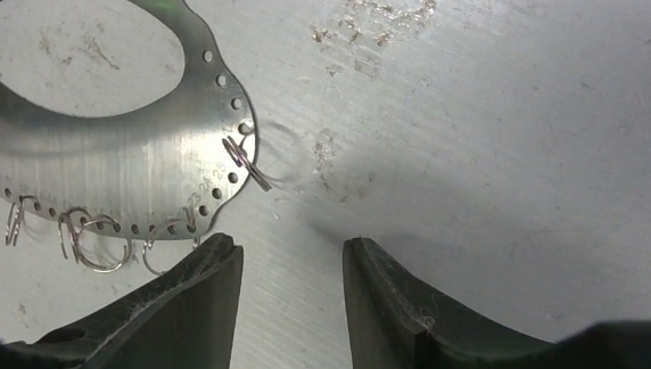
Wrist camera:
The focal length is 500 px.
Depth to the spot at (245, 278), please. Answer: Close to 18.8 centimeters.
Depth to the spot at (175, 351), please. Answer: Close to 7.7 centimeters.
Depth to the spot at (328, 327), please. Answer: Close to 18.0 centimeters.
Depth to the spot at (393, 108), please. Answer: Close to 15.2 centimeters.
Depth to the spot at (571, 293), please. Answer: Close to 14.7 centimeters.
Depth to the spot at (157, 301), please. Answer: Close to 8.8 centimeters.
